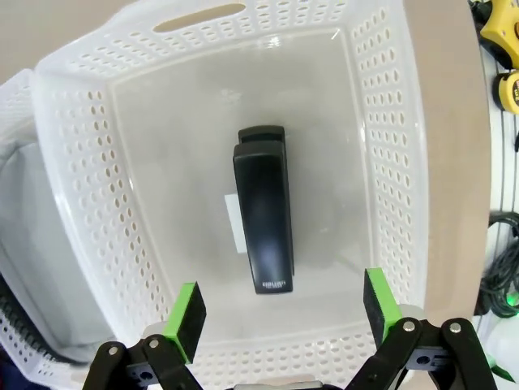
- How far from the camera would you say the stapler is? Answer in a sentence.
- The camera sees the stapler at a depth of 7in.
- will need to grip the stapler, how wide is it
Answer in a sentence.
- A grasp on the stapler requires a jaw opening of about 1in.
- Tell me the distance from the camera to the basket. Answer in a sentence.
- The camera sees the basket at a depth of 7in.
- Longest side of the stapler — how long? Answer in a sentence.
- The object referred to as the stapler is roughly 5in long.
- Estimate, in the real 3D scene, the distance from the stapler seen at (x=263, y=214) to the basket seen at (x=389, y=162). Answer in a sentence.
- The vector from the stapler to the basket has a length of 3in.
